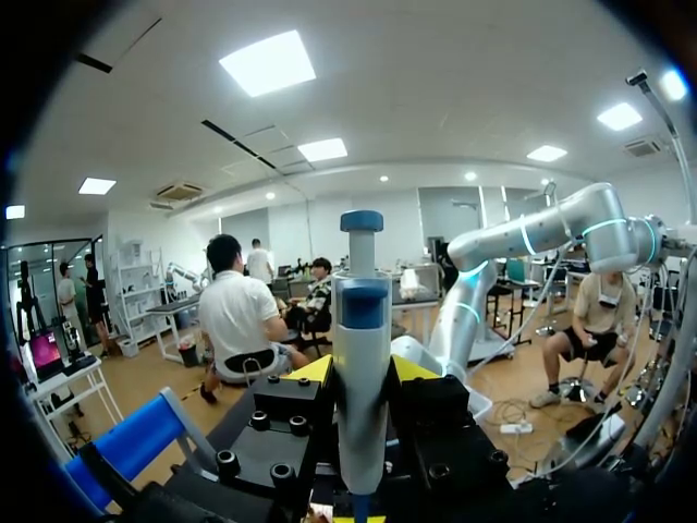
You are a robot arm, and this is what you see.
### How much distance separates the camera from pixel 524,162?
3.28 meters

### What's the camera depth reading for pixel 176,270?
2.09 meters

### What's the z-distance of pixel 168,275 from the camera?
2.05 meters

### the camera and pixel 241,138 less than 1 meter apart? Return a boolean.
False

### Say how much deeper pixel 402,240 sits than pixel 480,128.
2.98 meters

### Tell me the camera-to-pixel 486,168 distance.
3.59 meters

